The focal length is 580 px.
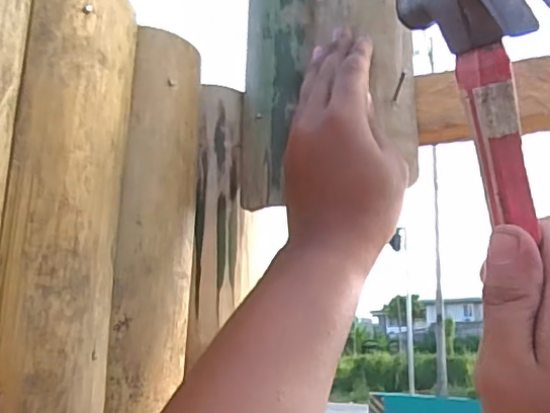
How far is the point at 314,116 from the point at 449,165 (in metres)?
0.249

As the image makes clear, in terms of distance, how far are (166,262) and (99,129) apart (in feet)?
0.283

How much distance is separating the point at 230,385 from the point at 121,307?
0.350 ft

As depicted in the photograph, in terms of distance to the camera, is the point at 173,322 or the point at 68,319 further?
the point at 173,322

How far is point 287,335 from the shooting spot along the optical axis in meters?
0.257

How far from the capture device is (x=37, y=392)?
0.249 m

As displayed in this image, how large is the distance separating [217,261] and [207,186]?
0.053m

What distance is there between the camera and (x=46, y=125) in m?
0.272

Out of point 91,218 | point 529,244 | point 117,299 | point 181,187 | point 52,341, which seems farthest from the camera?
point 181,187

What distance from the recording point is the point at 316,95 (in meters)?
0.354

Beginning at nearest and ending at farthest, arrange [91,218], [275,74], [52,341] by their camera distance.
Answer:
[52,341]
[91,218]
[275,74]

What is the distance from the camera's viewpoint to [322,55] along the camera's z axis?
1.274ft

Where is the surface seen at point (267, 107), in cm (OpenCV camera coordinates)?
(-0.5, -6.9, 40.7)

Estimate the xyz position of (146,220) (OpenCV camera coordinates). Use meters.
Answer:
(-0.073, 0.008, 0.334)

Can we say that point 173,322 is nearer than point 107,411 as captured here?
No

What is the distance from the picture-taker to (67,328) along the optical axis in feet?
0.872

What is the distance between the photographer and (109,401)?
1.001ft

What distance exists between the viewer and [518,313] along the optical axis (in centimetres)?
21.8

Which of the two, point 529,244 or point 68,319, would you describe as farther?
point 68,319

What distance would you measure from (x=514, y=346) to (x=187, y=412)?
0.129 m

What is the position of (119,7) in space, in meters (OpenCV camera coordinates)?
(-0.083, -0.108, 0.320)

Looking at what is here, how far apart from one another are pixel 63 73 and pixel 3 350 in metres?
0.129

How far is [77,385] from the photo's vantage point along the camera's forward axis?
268mm
